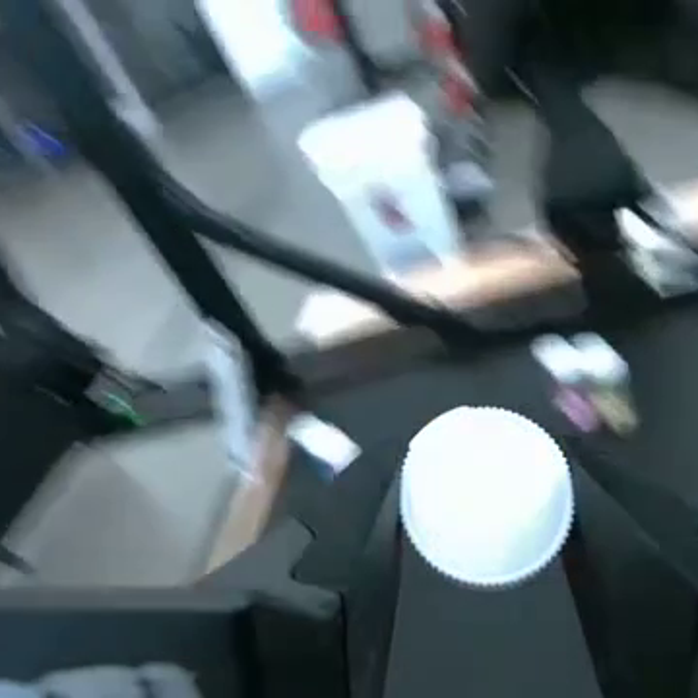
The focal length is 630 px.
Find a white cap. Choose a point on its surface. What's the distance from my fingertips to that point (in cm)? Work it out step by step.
Where the fingertips would meet: at (475, 459), depth ≈ 10.9 cm
White cap: at (485, 497), depth ≈ 9.0 cm
Ahead = object depth - fingertip depth = 9.0 - 10.9 = -1.9 cm
Right of the fingertips ≈ 0.0 cm
Down from the fingertips ≈ 0.2 cm
Total distance = sqrt(ahead^2 + right^2 + down^2) = sqrt((-1.9)^2 + 0.0^2 + 0.2^2) = 1.9 cm
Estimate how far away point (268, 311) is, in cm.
257.6
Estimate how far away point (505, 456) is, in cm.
9.2
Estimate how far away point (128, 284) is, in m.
3.75
